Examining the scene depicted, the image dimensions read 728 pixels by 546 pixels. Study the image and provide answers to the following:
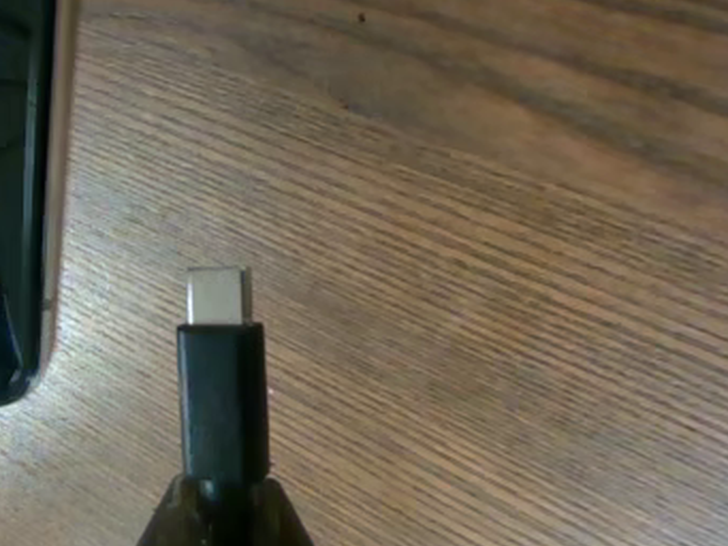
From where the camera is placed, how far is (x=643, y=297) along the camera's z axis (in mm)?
127

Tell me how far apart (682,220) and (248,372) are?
7.5 cm

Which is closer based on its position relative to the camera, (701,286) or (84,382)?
(701,286)

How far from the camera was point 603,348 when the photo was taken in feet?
0.430

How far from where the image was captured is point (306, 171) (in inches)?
5.46

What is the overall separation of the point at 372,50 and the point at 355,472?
8.7cm

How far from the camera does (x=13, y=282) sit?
0.075 meters

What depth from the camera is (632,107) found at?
121 mm

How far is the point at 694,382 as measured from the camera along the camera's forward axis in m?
0.128

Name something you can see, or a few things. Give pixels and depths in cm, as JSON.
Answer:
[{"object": "charger", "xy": [220, 397], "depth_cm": 9.6}]

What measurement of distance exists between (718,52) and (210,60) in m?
0.089

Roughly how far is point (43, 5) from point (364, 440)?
110mm

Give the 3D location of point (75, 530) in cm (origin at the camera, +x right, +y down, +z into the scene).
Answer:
(-8.0, 7.2, 18.4)

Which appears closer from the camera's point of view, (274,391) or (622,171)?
(622,171)

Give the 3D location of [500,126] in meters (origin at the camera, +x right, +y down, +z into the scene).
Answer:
(0.023, -0.026, 0.127)

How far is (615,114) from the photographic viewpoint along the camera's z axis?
0.122 metres

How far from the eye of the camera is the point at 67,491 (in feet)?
0.594

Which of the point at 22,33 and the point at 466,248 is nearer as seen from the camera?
the point at 22,33
